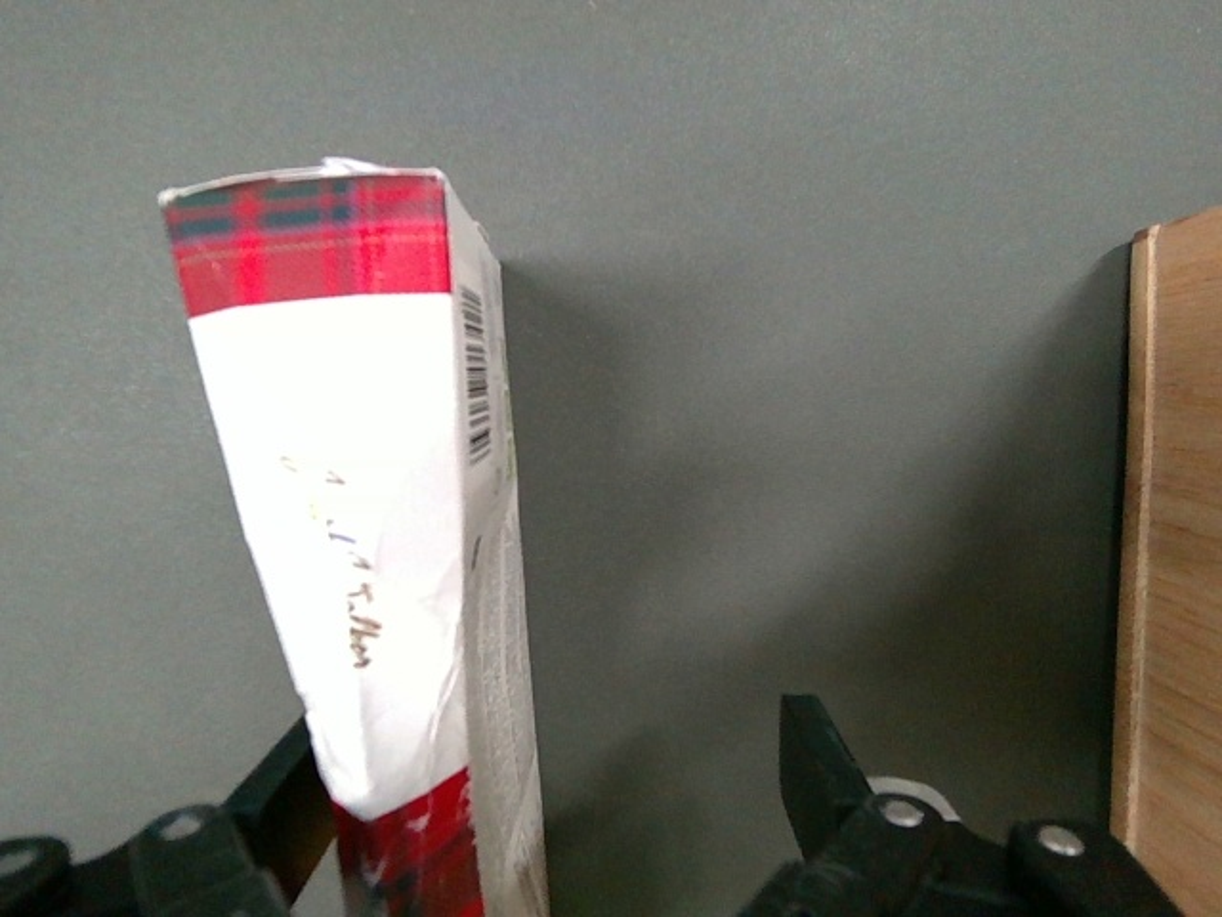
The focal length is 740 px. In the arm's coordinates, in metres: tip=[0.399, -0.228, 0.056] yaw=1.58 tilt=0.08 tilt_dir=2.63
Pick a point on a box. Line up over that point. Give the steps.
Box: pixel (363, 499)
Where the gripper would land: (566, 634)
Error right in the image ≈ -0.025 m
Error up in the image ≈ 0.054 m
Image right, in the arm's axes = (cos(yaw), sin(yaw)) = (cos(1.58), sin(1.58)) = (-0.009, 1.000)
Image up, in the arm's axes = (-sin(yaw), cos(yaw)) = (-1.000, -0.009)
Move = error right × image right + error up × image up = -0.025 × (-0.009, 1.000) + 0.054 × (-1.000, -0.009) = (-0.054, -0.025) m
Target = tip + move = (0.399, -0.228) + (-0.054, -0.025) = (0.345, -0.253) m
Distance to move = √((-0.054)² + (-0.025)²) = 0.060 m
Already lined up (within 0.02 m)? 0.060 ≥ 0.02, so no
